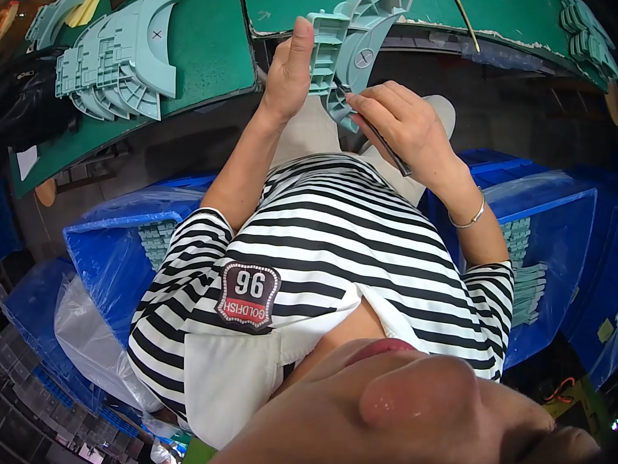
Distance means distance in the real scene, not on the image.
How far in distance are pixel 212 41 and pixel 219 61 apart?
43mm

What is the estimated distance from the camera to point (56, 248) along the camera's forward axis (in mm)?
1228

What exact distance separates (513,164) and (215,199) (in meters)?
0.98

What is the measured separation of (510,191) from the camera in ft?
1.59

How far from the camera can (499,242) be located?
280mm

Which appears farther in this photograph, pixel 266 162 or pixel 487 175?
pixel 487 175

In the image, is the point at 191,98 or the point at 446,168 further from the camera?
the point at 191,98

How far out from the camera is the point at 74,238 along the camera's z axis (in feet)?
1.79

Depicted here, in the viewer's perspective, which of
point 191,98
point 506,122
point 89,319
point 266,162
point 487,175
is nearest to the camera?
point 266,162

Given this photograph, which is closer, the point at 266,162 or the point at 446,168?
the point at 446,168

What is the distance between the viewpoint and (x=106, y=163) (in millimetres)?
1138

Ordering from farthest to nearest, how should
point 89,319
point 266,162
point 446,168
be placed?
point 89,319, point 266,162, point 446,168

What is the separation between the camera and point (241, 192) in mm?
325

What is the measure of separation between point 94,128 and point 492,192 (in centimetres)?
94.2

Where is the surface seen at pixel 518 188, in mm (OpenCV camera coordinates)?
(563, -114, 486)

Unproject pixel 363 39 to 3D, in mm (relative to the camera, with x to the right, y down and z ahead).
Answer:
(63, -202, 204)

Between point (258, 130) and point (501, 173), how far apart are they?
84.4 centimetres

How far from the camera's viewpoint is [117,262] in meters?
0.71

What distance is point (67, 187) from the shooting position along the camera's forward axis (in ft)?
3.28

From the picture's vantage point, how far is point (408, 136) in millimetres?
206

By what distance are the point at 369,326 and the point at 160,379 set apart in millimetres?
181

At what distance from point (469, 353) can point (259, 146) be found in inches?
12.56

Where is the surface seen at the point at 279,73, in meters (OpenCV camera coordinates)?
(-0.026, -0.152, 0.204)
